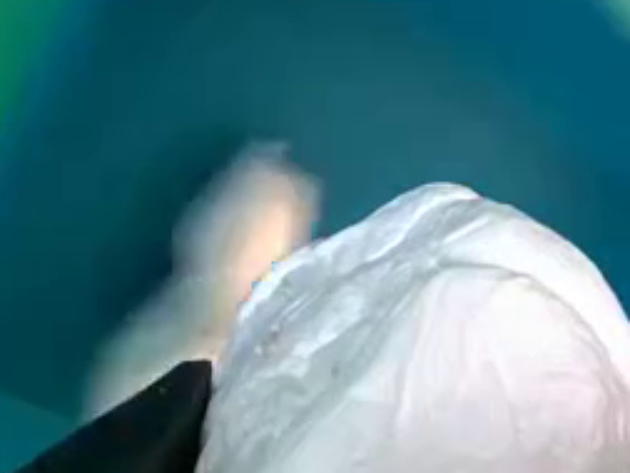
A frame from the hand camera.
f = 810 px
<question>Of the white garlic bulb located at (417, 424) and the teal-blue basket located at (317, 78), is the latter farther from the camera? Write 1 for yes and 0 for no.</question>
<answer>1</answer>
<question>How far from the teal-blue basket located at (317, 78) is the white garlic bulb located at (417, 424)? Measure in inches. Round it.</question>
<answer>Somewhere around 4in.</answer>
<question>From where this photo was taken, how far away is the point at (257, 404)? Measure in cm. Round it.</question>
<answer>The point at (257, 404) sits about 8cm away.</answer>
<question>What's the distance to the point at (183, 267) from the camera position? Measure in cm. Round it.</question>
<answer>Looks like 17cm.</answer>
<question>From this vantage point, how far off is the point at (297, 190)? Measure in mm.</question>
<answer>I'd say 169mm.</answer>
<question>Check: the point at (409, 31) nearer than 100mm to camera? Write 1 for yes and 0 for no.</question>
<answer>0</answer>
